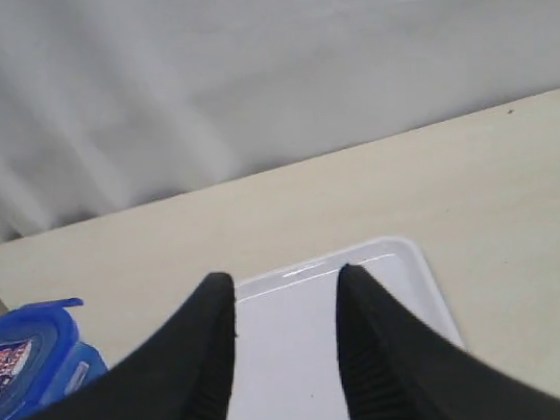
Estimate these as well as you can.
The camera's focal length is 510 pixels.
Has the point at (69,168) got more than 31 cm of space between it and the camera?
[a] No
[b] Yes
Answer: b
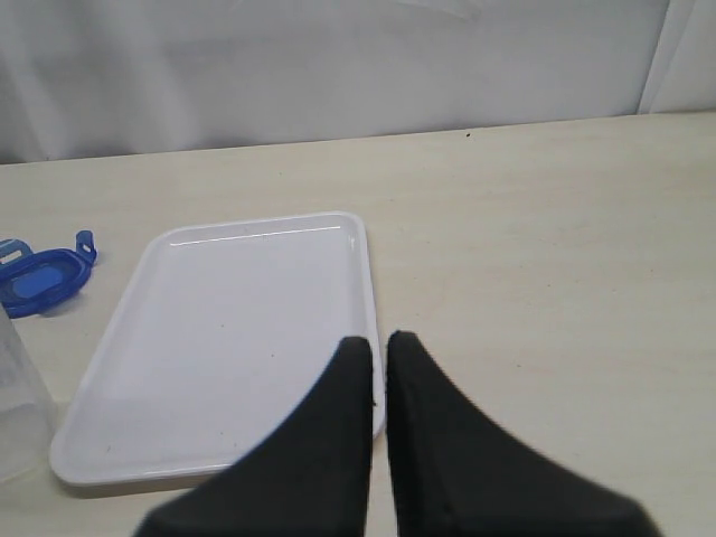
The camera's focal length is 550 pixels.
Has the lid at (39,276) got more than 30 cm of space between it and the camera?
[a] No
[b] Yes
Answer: b
